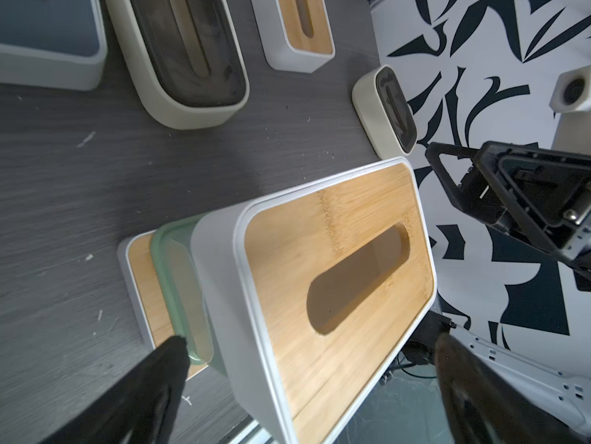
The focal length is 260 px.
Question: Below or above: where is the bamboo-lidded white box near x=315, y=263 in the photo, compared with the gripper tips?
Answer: The bamboo-lidded white box near x=315, y=263 appears above the gripper tips in the photo.

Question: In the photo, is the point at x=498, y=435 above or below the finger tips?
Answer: The point at x=498, y=435 appears below the finger tips in the photo.

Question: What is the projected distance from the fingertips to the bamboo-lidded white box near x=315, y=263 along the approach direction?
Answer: I'd say 4.9 centimetres.

